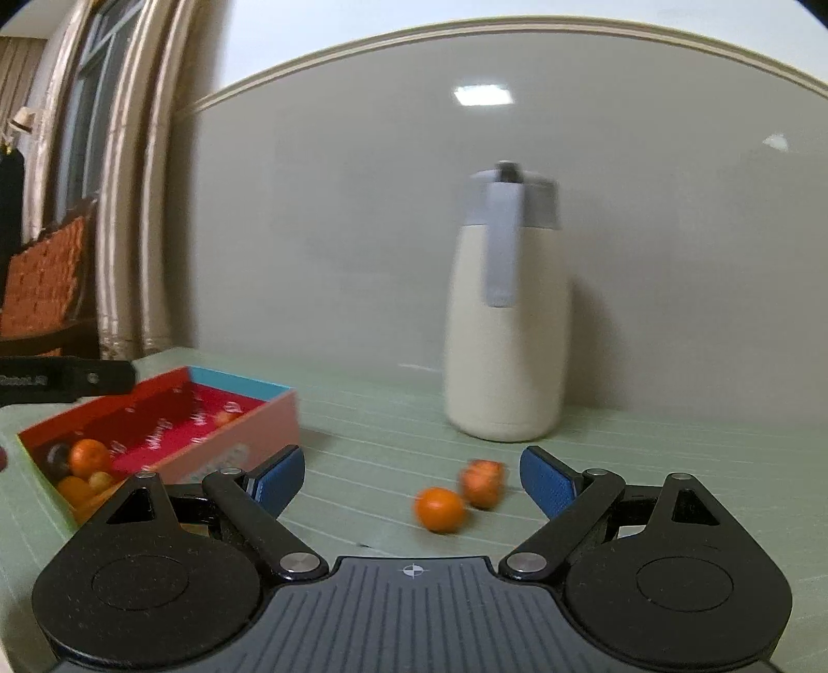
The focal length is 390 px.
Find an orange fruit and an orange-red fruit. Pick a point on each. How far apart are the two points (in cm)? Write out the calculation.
Orange fruit: at (438, 508), depth ≈ 23.8 cm
Orange-red fruit: at (481, 480), depth ≈ 26.5 cm
Difference across the image ≈ 3.4 cm
Depth difference = 26.5 - 23.8 = 2.7 cm
Total distance = √(difference across the image² + depth difference²) = √(3.4² + 2.7²) = 4.3 cm
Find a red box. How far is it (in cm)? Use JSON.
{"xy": [162, 428], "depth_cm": 36.1}
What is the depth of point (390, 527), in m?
0.254
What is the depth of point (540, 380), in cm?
35.4
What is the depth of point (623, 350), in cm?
44.5
